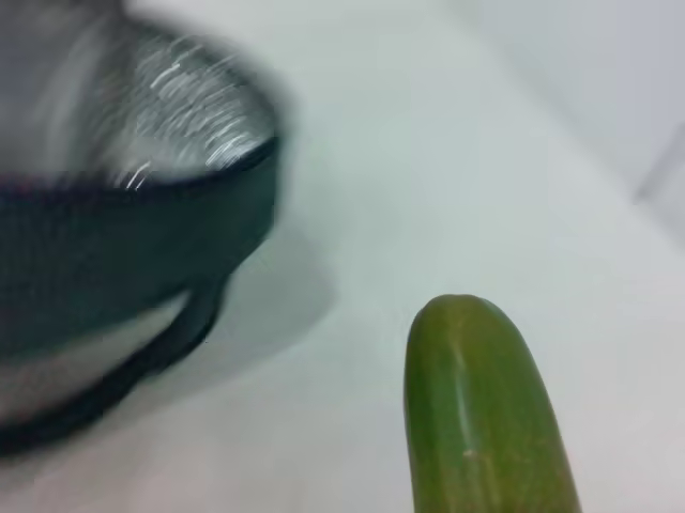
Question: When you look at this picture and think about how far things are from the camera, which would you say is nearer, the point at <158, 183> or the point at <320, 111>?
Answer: Looks like the point at <158, 183>.

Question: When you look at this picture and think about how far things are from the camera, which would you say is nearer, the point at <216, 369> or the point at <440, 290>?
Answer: Looks like the point at <216, 369>.

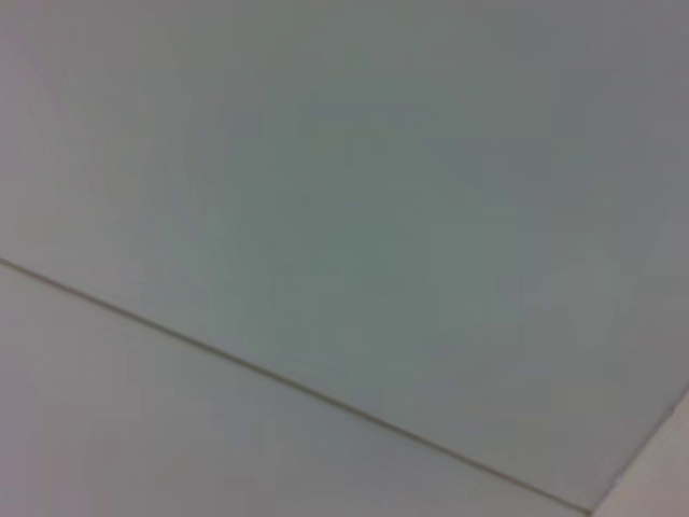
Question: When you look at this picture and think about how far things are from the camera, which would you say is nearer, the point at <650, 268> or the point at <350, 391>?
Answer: Looks like the point at <650, 268>.

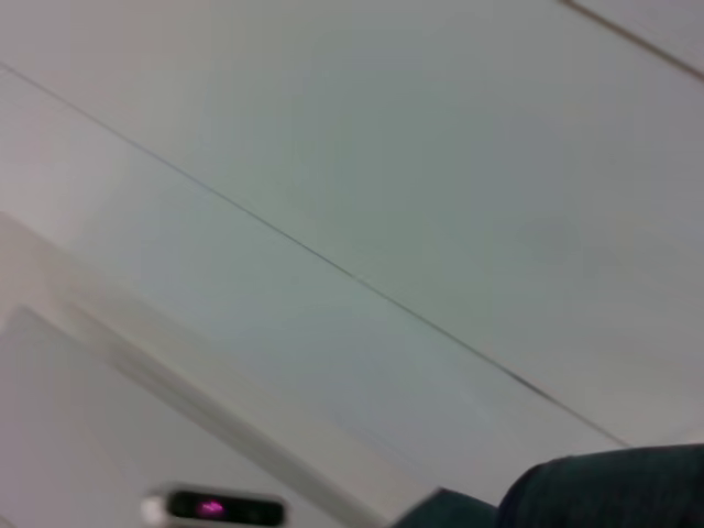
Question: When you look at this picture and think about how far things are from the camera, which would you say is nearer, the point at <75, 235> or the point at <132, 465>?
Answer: Looks like the point at <75, 235>.

